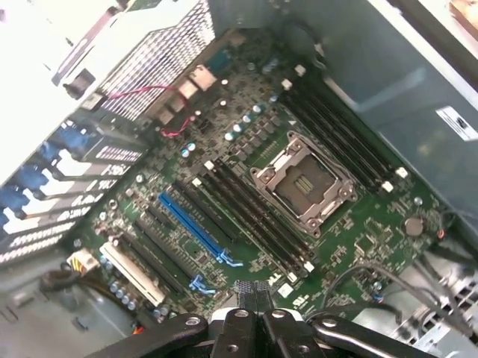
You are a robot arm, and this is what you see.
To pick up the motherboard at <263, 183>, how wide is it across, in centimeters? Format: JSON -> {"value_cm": 32.2}
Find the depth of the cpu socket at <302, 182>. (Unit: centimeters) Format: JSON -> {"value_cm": 31.7}
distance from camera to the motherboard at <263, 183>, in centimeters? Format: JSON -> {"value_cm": 31.7}
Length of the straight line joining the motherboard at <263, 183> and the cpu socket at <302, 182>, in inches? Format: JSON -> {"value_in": 1.7}
